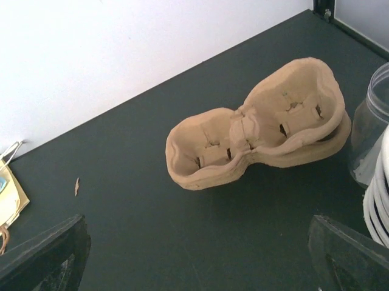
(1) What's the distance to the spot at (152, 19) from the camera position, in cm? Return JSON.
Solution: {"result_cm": 46.7}
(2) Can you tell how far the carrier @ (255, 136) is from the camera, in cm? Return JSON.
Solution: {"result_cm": 27.3}
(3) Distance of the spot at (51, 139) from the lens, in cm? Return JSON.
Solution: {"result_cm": 63.8}
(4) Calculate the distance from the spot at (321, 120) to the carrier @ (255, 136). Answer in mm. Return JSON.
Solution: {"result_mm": 74}
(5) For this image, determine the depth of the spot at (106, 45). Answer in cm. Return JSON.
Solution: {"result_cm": 48.6}
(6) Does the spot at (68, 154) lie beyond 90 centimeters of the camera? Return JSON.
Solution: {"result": false}
